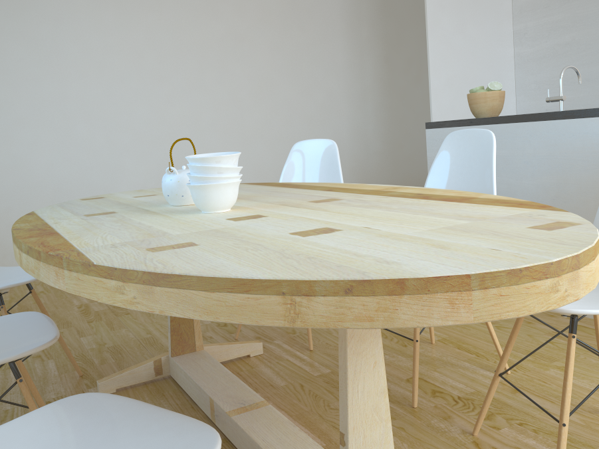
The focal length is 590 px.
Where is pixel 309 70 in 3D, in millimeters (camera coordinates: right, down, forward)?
(97, -1492, 5597)

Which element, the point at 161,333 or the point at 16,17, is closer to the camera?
the point at 161,333

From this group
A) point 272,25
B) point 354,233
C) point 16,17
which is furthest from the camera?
point 272,25

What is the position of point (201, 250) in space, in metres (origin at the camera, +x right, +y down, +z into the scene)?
(-0.17, 0.04, 1.05)

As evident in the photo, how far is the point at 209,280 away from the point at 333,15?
209 inches

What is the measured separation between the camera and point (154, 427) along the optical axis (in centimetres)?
97

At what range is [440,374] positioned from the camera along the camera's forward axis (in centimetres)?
223

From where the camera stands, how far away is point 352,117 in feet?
19.3

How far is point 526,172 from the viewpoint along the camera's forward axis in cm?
291

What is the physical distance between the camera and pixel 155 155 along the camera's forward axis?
4.96m

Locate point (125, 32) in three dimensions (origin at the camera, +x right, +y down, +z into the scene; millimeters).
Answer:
(-1433, -1582, 4736)

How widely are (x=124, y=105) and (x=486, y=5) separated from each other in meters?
3.13

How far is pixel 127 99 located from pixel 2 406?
3.11 metres

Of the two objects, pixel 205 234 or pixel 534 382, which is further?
pixel 534 382

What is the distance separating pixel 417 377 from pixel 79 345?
168 centimetres

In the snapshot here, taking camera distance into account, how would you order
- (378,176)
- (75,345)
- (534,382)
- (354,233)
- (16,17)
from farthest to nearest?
(378,176) → (16,17) → (75,345) → (534,382) → (354,233)

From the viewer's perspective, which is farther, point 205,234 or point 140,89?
point 140,89

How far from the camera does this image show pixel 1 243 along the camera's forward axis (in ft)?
14.7

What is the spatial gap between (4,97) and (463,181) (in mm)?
3622

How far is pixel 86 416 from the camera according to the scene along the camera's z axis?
3.37ft

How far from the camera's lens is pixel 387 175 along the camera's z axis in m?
6.17

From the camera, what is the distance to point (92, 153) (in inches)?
186

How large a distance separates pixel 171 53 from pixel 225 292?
4.50 m
